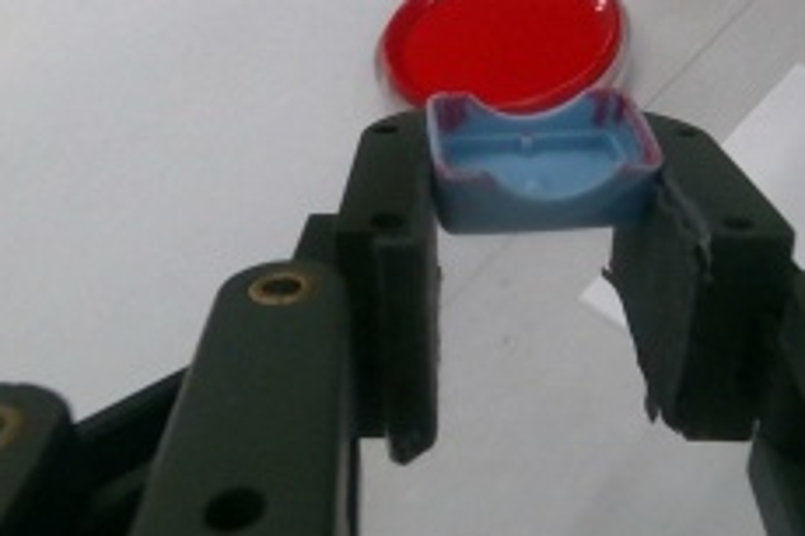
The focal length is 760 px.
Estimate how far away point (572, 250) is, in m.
0.20
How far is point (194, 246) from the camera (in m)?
0.22
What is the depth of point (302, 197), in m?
0.23
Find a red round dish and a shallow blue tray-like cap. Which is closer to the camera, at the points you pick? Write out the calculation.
Red round dish: pixel (509, 29), depth: about 24.0 cm
Shallow blue tray-like cap: pixel (533, 187), depth: about 8.0 cm
Compare the depths: 8.0 < 24.0
Closer to the camera: shallow blue tray-like cap
